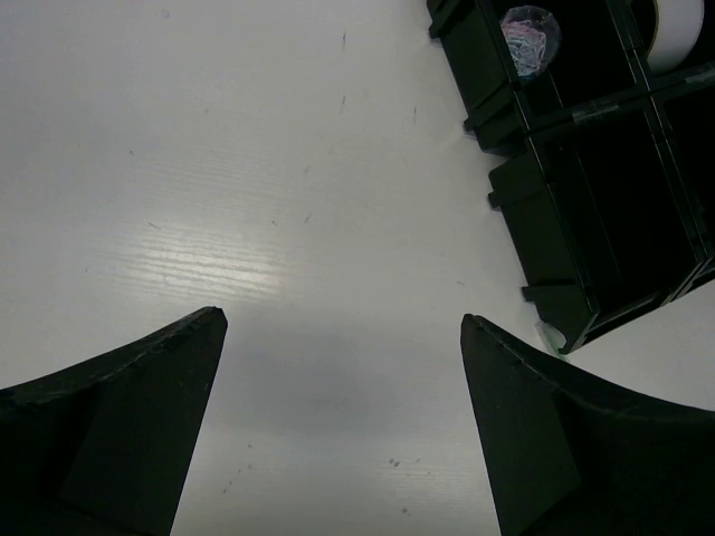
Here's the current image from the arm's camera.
What distance separates the glittery roll @ (528,28) from the camera, in mm?
359 millimetres
Camera-to-tray @ (536,222) range, in mm?
349 millimetres
What's the straight distance from the tray @ (536,222) over to the glittery roll @ (528,28), in mm?
162 millimetres
